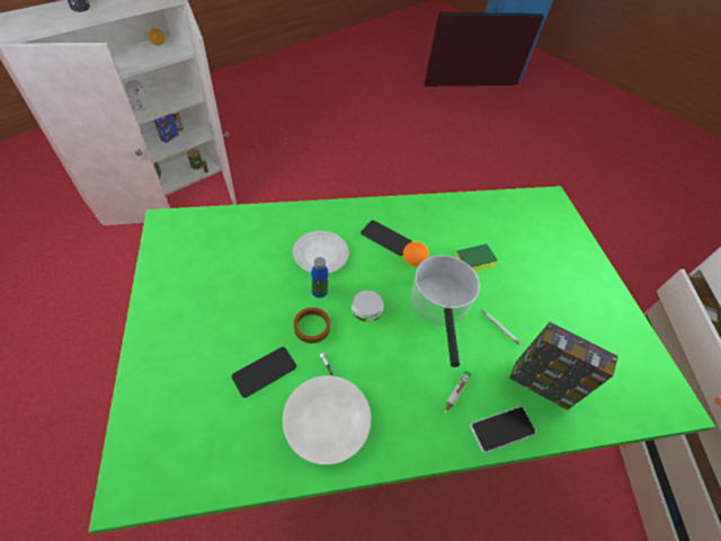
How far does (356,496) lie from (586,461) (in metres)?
0.868

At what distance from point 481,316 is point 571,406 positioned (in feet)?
1.007

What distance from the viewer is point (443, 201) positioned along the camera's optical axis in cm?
145.5

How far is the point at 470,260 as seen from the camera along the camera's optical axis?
1.259m

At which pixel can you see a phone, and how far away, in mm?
[503, 429], 992 mm

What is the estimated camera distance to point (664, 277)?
7.169 feet

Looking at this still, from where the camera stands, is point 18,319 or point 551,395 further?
point 18,319

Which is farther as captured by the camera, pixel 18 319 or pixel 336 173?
pixel 336 173

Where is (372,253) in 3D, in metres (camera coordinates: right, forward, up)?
(0.036, 1.292, 0.053)

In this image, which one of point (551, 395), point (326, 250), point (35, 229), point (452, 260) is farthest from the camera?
point (35, 229)

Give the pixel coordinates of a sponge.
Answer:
(478, 257)

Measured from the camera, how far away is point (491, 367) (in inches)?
43.06

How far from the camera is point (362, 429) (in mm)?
958

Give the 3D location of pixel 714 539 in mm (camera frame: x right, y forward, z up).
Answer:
(1027, 1245, -779)

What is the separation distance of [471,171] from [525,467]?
1651 mm

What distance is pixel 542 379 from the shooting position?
1010 mm

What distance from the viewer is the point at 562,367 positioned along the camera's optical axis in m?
0.944

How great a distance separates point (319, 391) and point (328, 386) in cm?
2.5

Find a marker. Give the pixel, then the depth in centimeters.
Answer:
(457, 390), 103.1 centimeters

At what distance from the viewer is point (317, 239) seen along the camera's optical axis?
129.6 cm

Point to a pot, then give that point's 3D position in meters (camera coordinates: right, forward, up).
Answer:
(444, 290), at (0.239, 1.225, -0.056)
